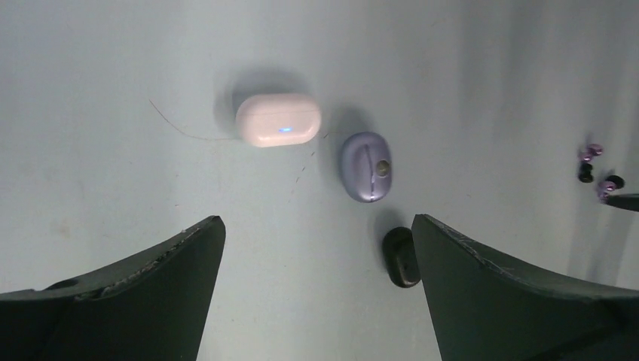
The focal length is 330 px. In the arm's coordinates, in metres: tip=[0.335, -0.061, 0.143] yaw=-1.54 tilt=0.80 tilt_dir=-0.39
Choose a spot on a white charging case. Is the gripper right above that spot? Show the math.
White charging case: pixel (278, 118)
Going straight down, the gripper lands at: (258, 181)
Gap right in the image ≈ 0.012 m
Gap up in the image ≈ 0.051 m
Image right, in the arm's axes = (cos(yaw), sin(yaw)) = (cos(-1.54), sin(-1.54)) = (0.031, -1.000)
Image up, in the arm's axes = (-sin(yaw), cos(yaw)) = (1.000, 0.031)
Move = gap right × image right + gap up × image up = 0.012 × (0.031, -1.000) + 0.051 × (1.000, 0.031) = (0.051, -0.010) m
Target = tip + move = (0.335, -0.061) + (0.051, -0.010) = (0.386, -0.071) m
Distance to move = √(0.051² + (-0.010)²) = 0.052 m
Lined up (within 0.02 m)? 0.052 ≥ 0.02, so no
